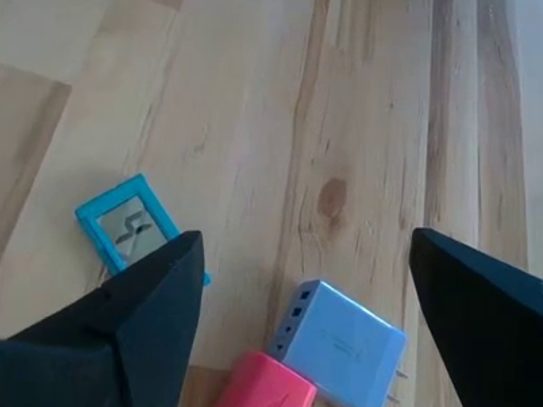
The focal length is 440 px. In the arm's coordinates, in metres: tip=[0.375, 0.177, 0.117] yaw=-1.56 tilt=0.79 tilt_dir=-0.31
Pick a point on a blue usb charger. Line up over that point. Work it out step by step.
Blue usb charger: at (341, 327)
Going straight down, the gripper lands at: (221, 296)
Error right in the image ≈ 0.054 m
Error up in the image ≈ -0.015 m
Image right, in the arm's axes = (cos(yaw), sin(yaw)) = (cos(-1.56), sin(-1.56)) = (0.011, -1.000)
Image up, in the arm's axes = (-sin(yaw), cos(yaw)) = (1.000, 0.011)
Move = error right * image right + error up * image up = 0.054 * (0.011, -1.000) + (-0.015) * (1.000, 0.011) = (-0.014, -0.054) m
Goal = tip + move = (0.375, 0.177) + (-0.014, -0.054) = (0.361, 0.123) m
Length of the move = sqrt((-0.014)^2 + (-0.054)^2) = 0.056 m
Already lined up (within 0.02 m)? 0.056 >= 0.02, so no
